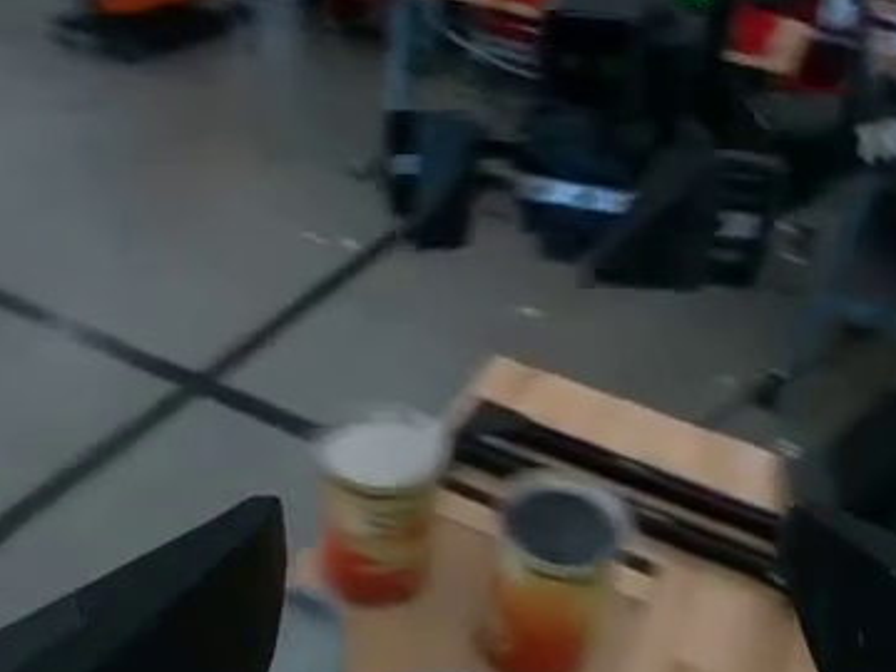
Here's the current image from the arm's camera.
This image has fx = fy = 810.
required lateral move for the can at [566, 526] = Right.
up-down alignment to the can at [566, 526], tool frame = Down: 138mm.
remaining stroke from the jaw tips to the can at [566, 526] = 262mm.
